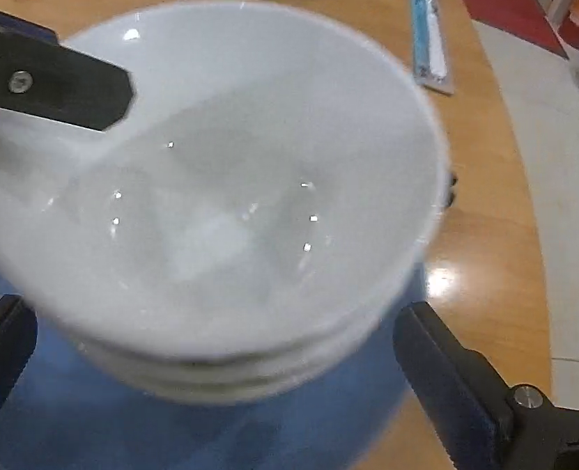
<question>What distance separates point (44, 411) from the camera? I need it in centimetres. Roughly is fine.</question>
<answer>14 cm</answer>
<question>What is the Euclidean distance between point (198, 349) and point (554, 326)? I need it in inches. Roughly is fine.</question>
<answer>37 in</answer>
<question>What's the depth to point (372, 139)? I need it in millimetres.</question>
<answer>122 mm</answer>
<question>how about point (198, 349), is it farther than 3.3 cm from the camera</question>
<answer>yep</answer>
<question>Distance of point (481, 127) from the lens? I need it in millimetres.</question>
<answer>300 mm</answer>
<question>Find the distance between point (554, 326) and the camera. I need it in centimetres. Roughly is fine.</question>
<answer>78 cm</answer>
